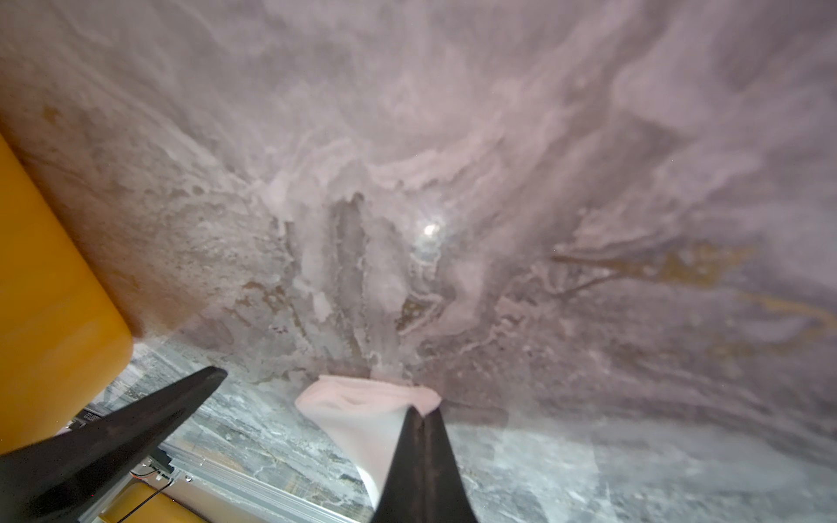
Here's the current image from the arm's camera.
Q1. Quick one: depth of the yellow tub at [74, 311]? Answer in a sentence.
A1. Seen from the camera, the yellow tub at [74, 311] lies at a depth of 11.6 centimetres.

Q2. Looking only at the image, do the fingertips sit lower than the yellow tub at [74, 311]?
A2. Yes.

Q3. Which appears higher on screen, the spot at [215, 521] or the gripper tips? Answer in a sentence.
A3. The gripper tips are higher in the image.

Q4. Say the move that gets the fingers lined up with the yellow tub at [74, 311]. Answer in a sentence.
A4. The gripper is lined up with the yellow tub at [74, 311] once it moves 13.7 centimetres left and 1.8 centimetres up.

